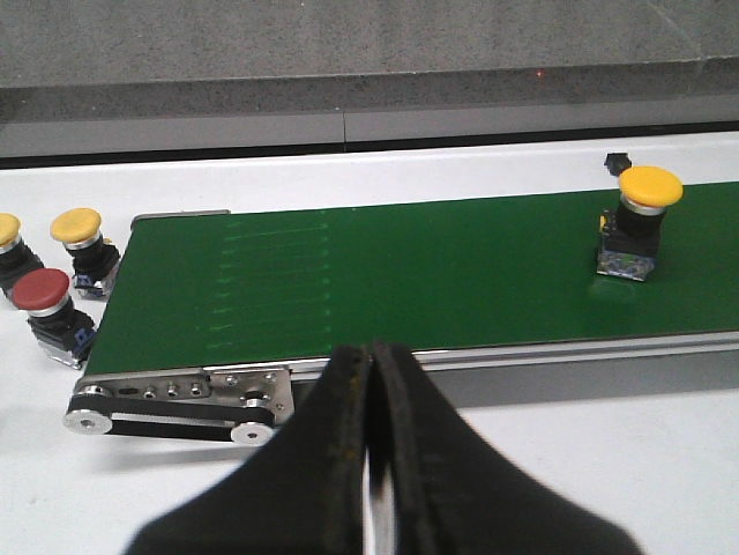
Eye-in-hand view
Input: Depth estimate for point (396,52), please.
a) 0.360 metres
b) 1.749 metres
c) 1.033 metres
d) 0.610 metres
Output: d) 0.610 metres
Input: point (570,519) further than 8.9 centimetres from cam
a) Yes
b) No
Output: b) No
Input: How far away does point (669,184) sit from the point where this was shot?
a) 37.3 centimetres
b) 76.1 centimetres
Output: a) 37.3 centimetres
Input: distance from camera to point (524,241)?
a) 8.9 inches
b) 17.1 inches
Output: b) 17.1 inches
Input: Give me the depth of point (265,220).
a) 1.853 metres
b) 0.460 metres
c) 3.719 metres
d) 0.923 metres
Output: b) 0.460 metres
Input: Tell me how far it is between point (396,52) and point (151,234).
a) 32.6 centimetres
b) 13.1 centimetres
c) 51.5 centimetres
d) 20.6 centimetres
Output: a) 32.6 centimetres
